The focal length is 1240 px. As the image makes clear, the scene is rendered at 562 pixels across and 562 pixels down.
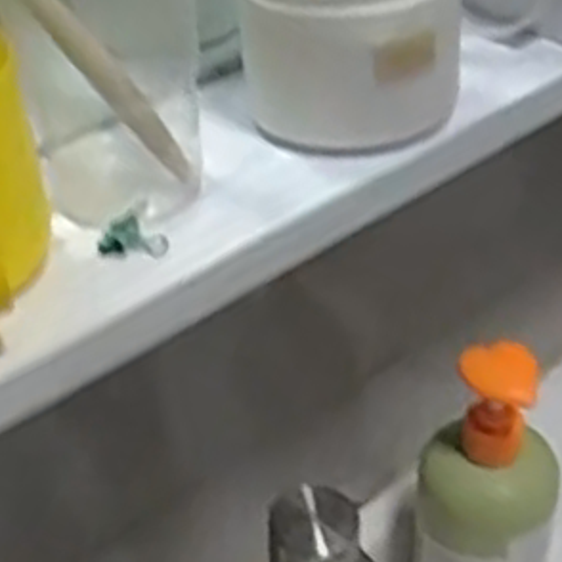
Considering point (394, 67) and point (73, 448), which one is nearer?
point (394, 67)

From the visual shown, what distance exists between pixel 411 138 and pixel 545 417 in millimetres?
386

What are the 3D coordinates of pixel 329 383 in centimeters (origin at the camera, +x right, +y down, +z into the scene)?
(2.9, 6.0, 72.8)

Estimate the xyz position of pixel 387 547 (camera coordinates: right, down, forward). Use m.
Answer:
(0.061, 0.153, 0.702)

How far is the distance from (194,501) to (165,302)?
1.045 feet

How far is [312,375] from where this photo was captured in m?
0.73

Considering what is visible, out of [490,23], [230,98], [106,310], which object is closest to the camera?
[106,310]

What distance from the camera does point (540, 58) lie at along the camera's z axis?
0.50 meters

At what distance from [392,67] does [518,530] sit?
29.0 cm

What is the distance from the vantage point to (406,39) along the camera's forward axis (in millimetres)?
420

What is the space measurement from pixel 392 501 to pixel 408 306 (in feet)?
0.69

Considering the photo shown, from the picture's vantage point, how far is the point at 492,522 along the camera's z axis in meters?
0.62

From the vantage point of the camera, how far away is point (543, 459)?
2.047 feet

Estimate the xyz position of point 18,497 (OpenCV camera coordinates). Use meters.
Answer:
(-0.136, 0.112, 0.641)

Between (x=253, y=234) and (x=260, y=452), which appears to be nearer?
(x=253, y=234)

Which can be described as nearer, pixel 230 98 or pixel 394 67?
pixel 394 67

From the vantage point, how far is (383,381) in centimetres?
74.9

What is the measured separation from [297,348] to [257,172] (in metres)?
0.30

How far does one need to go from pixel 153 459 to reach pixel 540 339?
337 millimetres

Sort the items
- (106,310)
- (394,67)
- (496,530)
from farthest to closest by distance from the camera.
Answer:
1. (496,530)
2. (394,67)
3. (106,310)

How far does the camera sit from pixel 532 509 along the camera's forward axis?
0.61 m

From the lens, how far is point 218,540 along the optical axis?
2.241 ft

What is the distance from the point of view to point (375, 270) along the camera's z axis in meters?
0.87
